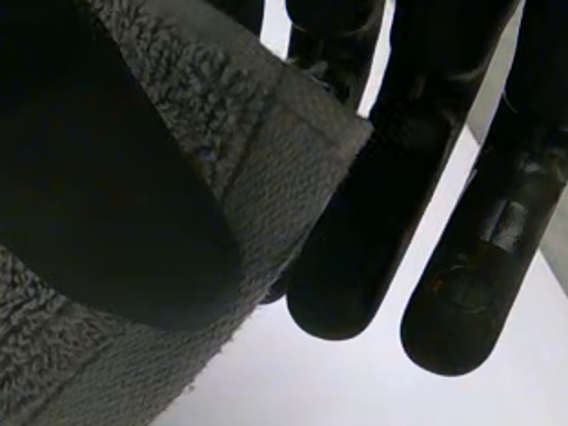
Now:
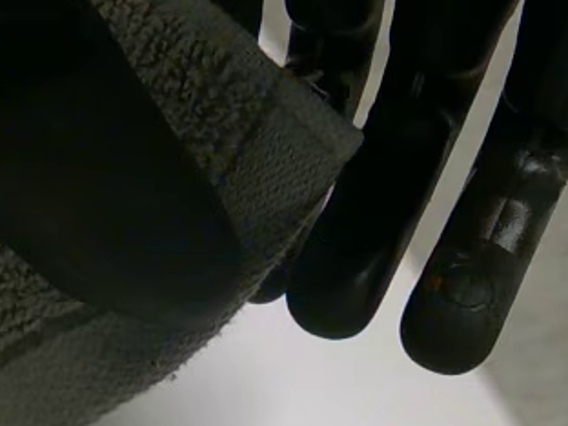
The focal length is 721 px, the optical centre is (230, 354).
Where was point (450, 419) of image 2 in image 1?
out of view
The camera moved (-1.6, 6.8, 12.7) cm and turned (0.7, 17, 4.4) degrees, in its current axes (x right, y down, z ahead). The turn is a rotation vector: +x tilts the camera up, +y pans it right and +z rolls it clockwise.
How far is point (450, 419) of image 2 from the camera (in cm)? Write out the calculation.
Match in image 1: out of view, so can't triangulate
Depth: about 49.0 cm
